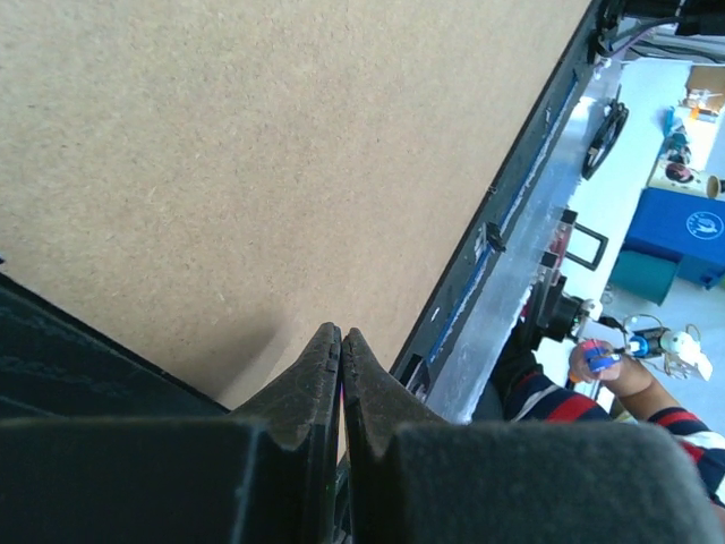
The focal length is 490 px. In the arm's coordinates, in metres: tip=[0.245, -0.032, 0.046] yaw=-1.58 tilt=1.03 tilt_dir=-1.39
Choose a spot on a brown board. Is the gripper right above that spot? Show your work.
Brown board: pixel (214, 161)
Spot straight below the gripper: (268, 301)
Offset right in the image ≈ -0.011 m
Offset up in the image ≈ 0.056 m
Image right, in the arm's axes = (cos(yaw), sin(yaw)) = (cos(-1.58), sin(-1.58)) = (-0.009, -1.000)
Image up, in the arm's axes = (-sin(yaw), cos(yaw)) = (1.000, -0.009)
Move = offset right × image right + offset up × image up = -0.011 × (-0.009, -1.000) + 0.056 × (1.000, -0.009) = (0.056, 0.010) m
Target = tip + move = (0.245, -0.032) + (0.056, 0.010) = (0.301, -0.022) m
Length of the move = √(0.056² + 0.010²) = 0.057 m
Lined up (within 0.02 m)? 0.057 ≥ 0.02, so no
